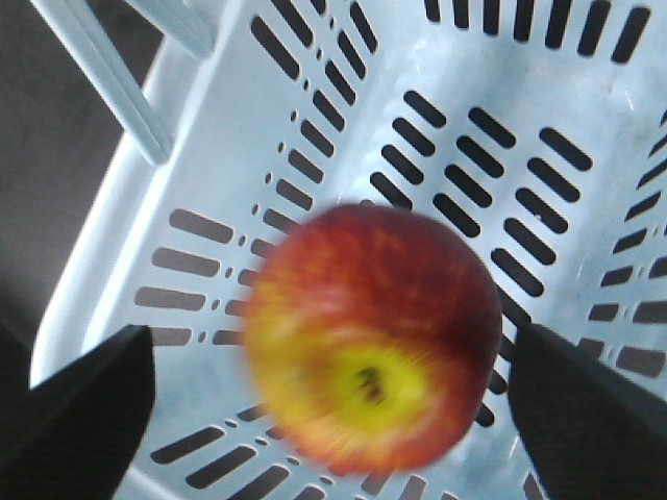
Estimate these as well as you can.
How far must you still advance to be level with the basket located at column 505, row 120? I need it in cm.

20

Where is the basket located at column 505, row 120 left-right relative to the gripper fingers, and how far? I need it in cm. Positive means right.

10

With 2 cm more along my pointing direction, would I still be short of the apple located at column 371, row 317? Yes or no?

no

